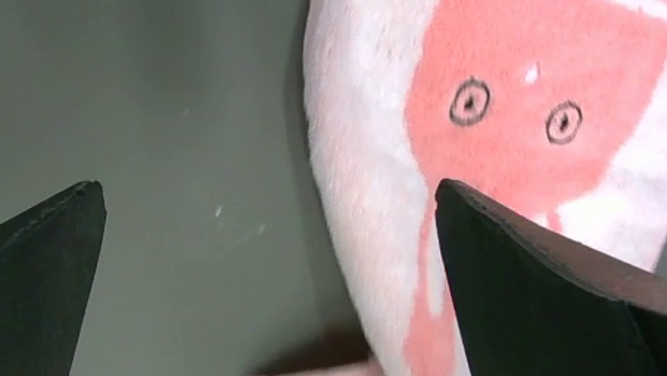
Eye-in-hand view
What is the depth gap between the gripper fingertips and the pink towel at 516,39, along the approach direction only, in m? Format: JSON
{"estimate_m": 0.104}
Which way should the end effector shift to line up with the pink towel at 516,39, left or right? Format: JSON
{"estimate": "right"}
